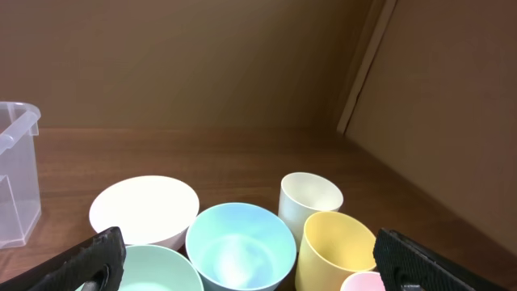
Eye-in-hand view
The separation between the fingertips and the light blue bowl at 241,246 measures 25.7 centimetres.
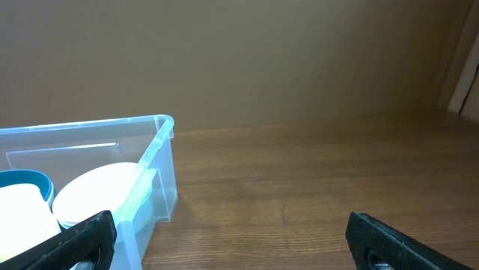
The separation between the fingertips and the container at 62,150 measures 40.8 centimetres.
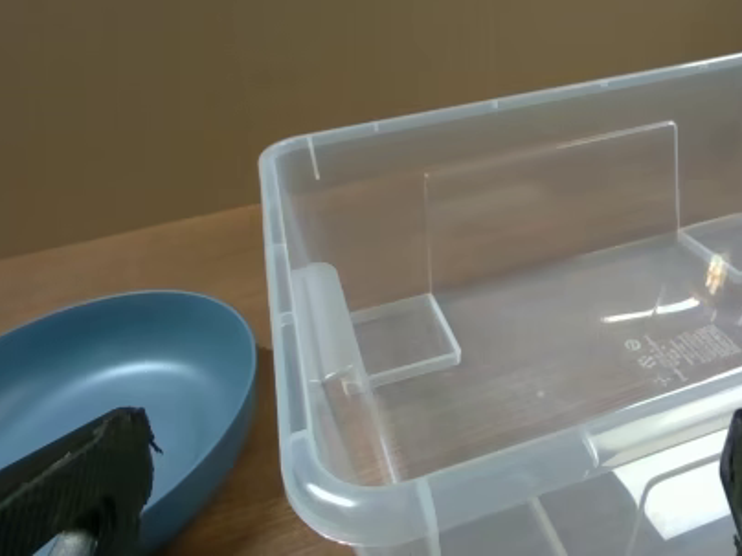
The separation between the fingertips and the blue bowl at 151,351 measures 35.3 centimetres.
